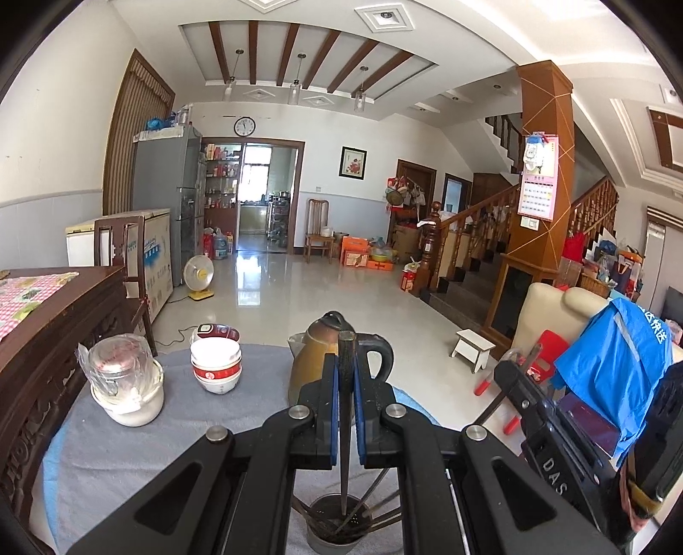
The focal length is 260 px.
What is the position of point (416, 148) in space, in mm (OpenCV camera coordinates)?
(1520, -2907, 4547)

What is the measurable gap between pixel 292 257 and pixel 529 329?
3.724 metres

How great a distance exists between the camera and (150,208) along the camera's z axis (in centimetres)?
213.0

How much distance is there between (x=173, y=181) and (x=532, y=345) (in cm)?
346.5

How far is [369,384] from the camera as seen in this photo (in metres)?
0.093

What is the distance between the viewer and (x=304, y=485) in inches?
14.06

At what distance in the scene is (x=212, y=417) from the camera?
460 mm

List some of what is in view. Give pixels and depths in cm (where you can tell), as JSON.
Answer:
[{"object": "grey cloth", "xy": [127, 460]}, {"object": "dark chopstick", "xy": [345, 427]}, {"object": "brown kettle", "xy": [313, 363], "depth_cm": 46.4}, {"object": "round grey holder", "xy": [318, 540]}, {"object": "dark wooden cabinet", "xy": [46, 341]}, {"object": "wrapped glass jar", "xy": [117, 374]}]

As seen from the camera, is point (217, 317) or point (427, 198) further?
point (427, 198)

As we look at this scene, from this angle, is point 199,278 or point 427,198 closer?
point 199,278

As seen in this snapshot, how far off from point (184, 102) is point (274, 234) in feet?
9.829

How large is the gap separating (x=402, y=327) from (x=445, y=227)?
1392 mm

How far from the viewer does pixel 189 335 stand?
1746 mm

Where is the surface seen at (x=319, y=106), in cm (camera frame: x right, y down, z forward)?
(-37.4, -322.1, 366.4)

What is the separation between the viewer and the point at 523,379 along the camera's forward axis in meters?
0.131

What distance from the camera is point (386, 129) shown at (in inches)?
167.59

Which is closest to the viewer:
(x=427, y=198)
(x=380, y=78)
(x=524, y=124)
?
(x=524, y=124)

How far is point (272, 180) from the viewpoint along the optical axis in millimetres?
4343
